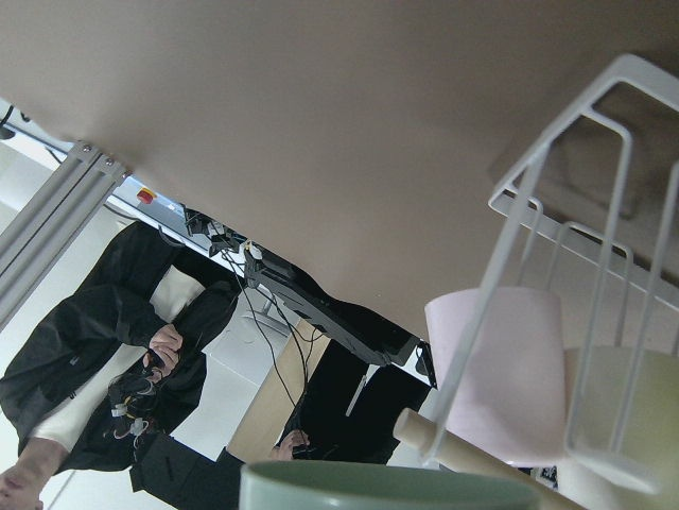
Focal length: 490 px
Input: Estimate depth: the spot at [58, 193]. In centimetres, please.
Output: The spot at [58, 193] has a depth from the camera of 60.5 cm.
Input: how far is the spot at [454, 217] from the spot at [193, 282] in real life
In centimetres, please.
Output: Taking depth into account, the spot at [193, 282] and the spot at [454, 217] are 125.2 cm apart.
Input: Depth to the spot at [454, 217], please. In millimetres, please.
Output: The spot at [454, 217] has a depth from the camera of 382 mm.
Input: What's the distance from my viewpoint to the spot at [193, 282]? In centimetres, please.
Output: Relative to the camera, the spot at [193, 282] sits at a depth of 150.8 cm.
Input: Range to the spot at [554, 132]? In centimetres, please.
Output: The spot at [554, 132] sits 25.0 cm from the camera.
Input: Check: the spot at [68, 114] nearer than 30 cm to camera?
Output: no
